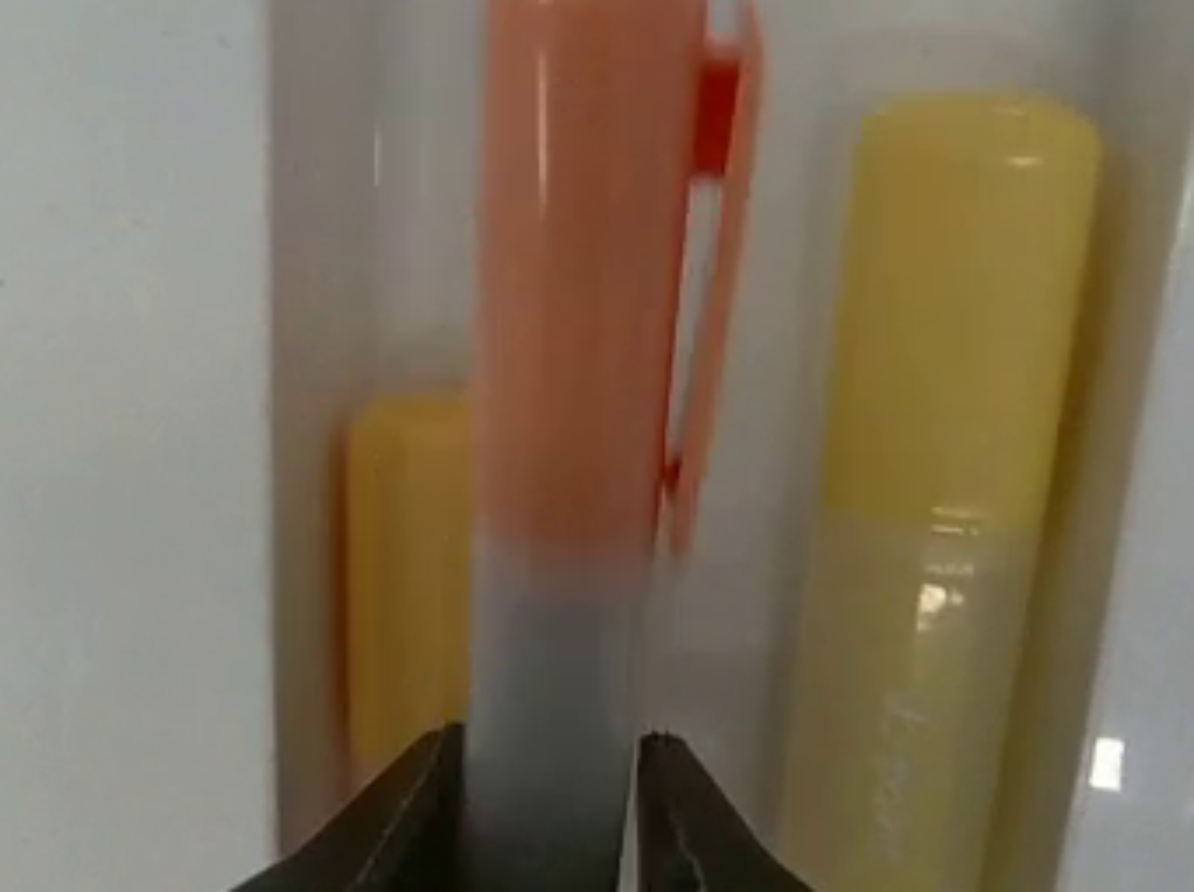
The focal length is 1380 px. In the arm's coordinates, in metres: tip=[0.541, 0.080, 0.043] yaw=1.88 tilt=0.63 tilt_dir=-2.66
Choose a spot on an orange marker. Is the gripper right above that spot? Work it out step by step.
Orange marker: pixel (614, 103)
Spot straight below the gripper: (552, 763)
Error right in the image ≈ 0.009 m
Error up in the image ≈ 0.067 m
Image right, in the arm's axes = (cos(yaw), sin(yaw)) = (cos(1.88), sin(1.88)) = (-0.304, 0.953)
Image up, in the arm's axes = (-sin(yaw), cos(yaw)) = (-0.953, -0.304)
Move = error right × image right + error up × image up = 0.009 × (-0.304, 0.953) + 0.067 × (-0.953, -0.304) = (-0.067, -0.012) m
Goal = tip + move = (0.541, 0.080) + (-0.067, -0.012) = (0.474, 0.068) m
Length of the move = √((-0.067)² + (-0.012)²) = 0.068 m
Lined up (within 0.02 m)? 0.068 ≥ 0.02, so no
